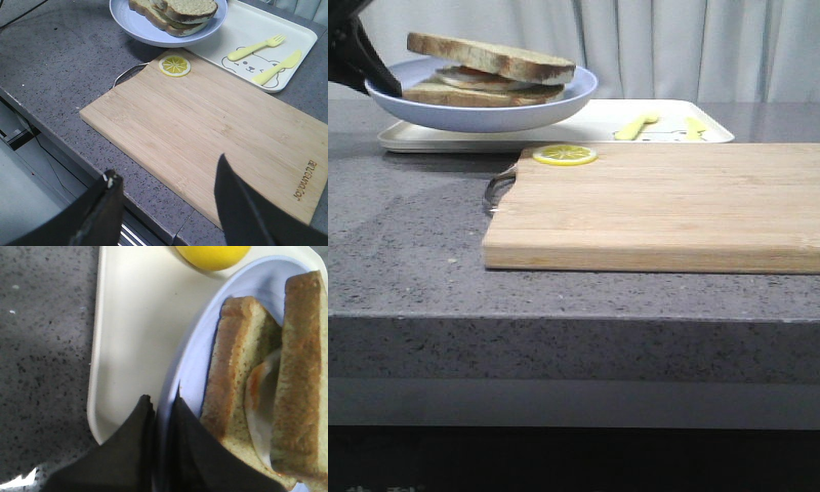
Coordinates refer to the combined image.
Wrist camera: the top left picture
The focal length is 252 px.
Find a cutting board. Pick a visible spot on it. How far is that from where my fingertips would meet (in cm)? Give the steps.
Where the fingertips would meet: pixel (169, 186), depth ≈ 11.7 cm
Cutting board: pixel (215, 133), depth ≈ 37.0 cm
Forward = object depth - fingertip depth = 37.0 - 11.7 = 25.3 cm
Right of the fingertips ≈ 7.5 cm
Down from the fingertips ≈ -0.8 cm
Distance = √(forward² + right² + down²) = √(25.3² + 7.5² + (-0.8)²) = 26.4 cm
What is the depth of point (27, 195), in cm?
116.9
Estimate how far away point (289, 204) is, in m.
0.308
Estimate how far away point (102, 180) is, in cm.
9.9
